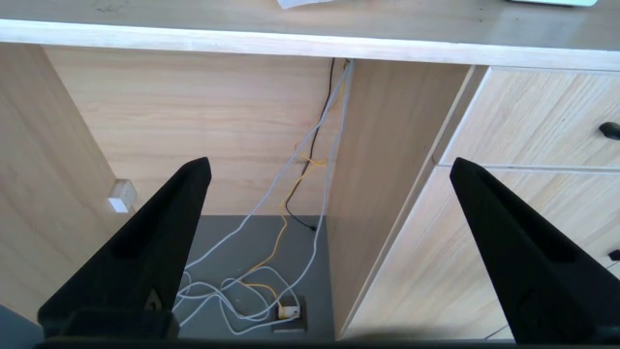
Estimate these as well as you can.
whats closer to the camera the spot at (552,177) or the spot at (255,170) spot at (552,177)
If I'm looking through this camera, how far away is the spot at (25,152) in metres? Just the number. 0.741
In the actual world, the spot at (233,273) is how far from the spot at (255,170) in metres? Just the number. 0.386
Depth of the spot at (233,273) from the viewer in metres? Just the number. 1.164
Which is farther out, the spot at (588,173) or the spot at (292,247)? spot at (292,247)
